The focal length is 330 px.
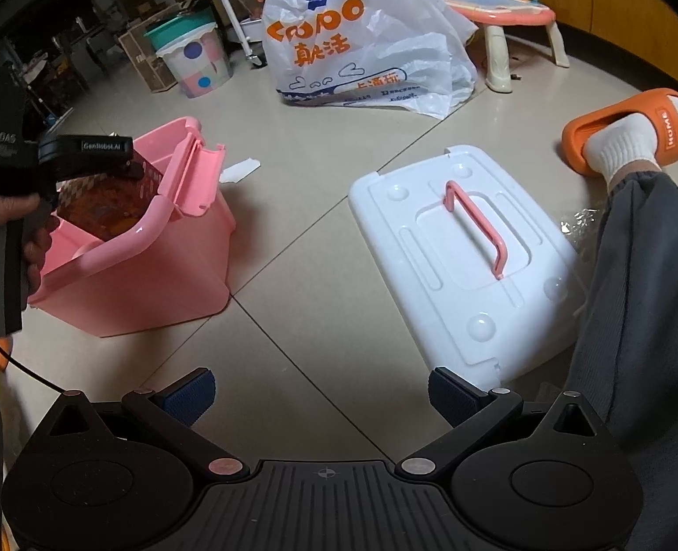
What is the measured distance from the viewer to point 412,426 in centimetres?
24.7

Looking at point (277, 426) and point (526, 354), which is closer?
point (526, 354)

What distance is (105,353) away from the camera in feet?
1.173

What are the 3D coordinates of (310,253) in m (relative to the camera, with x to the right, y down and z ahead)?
(-0.032, -0.025, 0.368)

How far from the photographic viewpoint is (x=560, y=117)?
16.96 inches

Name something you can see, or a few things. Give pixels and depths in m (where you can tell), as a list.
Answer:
- box [105,202]: 0.256 m
- white lid [461,259]: 0.307 m
- pink bin [132,272]: 0.250 m
- orange slipper [654,117]

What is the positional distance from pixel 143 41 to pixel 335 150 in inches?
38.04

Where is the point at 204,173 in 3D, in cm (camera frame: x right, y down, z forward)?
(-12.6, -9.9, 28.3)

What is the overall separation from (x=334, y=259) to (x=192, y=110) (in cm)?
67.0

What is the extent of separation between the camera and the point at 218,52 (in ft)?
2.355

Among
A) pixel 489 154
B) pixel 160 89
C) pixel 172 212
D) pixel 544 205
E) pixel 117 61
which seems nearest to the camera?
pixel 172 212

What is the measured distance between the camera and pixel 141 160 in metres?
0.257

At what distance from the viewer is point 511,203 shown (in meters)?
0.327

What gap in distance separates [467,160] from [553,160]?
147 mm

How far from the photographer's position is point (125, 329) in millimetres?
349

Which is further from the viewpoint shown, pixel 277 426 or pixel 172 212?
pixel 277 426

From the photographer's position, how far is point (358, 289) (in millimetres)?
330

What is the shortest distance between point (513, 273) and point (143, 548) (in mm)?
326
